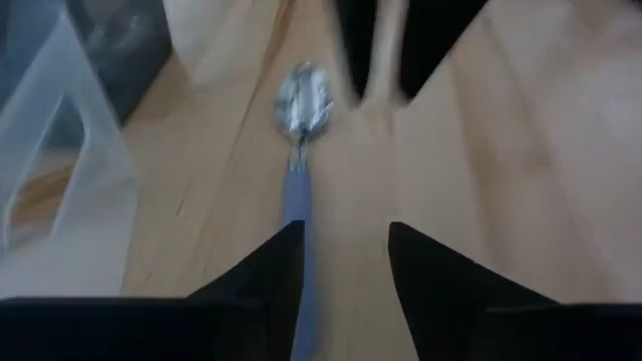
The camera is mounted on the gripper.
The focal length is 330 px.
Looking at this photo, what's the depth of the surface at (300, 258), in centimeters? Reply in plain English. The camera is separated from the surface at (300, 258) by 8.9 cm.
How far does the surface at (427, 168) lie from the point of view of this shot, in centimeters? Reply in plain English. The distance from the camera to the surface at (427, 168) is 17.9 cm.
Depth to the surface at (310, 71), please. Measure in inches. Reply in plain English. In camera coordinates, the surface at (310, 71) has a depth of 8.8 in.
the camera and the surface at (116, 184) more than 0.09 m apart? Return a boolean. true
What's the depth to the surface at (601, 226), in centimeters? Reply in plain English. The camera is separated from the surface at (601, 226) by 15.8 cm.
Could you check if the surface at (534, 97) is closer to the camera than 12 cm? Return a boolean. false
